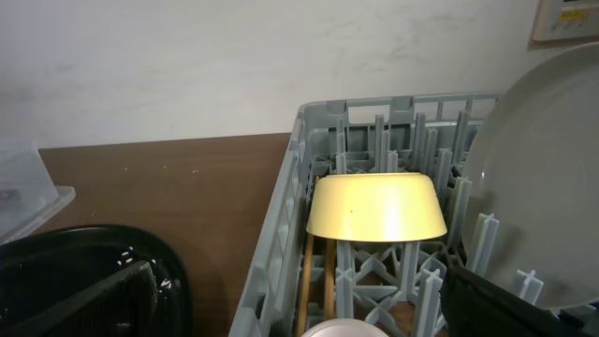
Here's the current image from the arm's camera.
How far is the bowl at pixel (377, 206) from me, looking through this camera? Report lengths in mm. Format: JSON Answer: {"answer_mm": 222}
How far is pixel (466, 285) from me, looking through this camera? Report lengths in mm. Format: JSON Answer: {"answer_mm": 82}
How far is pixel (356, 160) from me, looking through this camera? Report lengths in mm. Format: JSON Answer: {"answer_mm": 459}
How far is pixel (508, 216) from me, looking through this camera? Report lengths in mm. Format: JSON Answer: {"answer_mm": 269}
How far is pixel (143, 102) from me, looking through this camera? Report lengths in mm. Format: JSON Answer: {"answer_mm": 627}
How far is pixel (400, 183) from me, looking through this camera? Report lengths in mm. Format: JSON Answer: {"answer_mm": 230}
